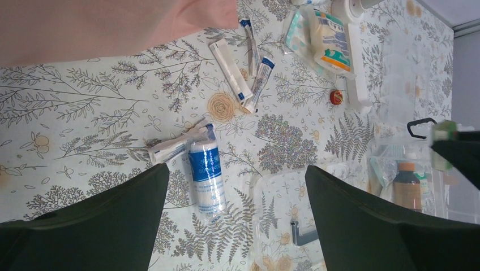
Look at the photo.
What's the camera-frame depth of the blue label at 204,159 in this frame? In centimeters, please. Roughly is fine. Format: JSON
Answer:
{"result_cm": 27}
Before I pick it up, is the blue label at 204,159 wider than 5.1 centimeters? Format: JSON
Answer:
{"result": false}
